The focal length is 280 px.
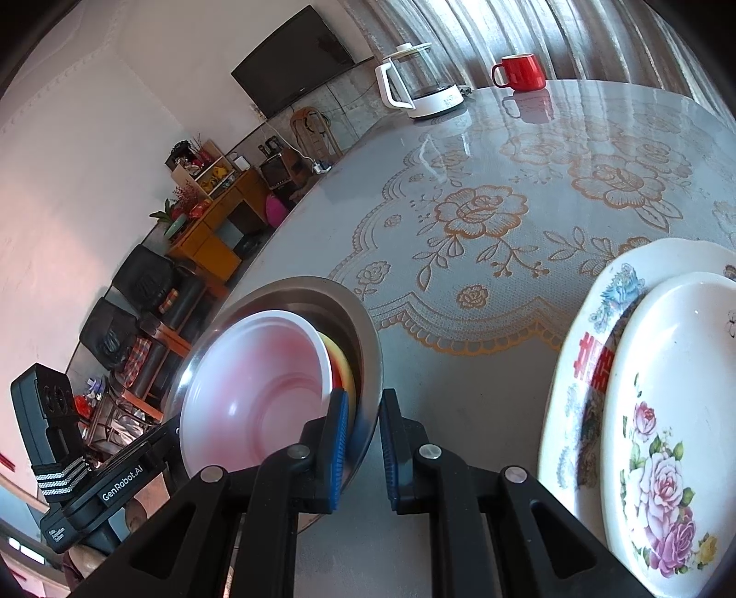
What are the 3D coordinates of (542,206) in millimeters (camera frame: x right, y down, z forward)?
(153, -98, 189)

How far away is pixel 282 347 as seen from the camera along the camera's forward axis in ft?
0.53

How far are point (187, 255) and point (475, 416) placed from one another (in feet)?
8.63

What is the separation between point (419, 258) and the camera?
0.23 m

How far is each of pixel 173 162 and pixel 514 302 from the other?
3.33 m

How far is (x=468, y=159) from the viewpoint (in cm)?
28.9

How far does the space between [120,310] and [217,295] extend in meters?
1.02

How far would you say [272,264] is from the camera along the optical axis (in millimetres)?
373

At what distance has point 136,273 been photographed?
2.05 m

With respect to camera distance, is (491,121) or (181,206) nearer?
(491,121)

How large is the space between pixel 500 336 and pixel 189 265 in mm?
2735

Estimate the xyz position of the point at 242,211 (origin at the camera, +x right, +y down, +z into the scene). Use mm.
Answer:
(-1265, -1173, 2672)

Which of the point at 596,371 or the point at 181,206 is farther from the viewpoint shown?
the point at 181,206

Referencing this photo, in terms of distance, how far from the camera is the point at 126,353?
192.5 centimetres

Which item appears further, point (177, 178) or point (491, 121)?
point (177, 178)

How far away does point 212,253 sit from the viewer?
232.8 cm

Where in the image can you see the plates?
(653,396)

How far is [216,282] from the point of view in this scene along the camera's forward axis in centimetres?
238.9
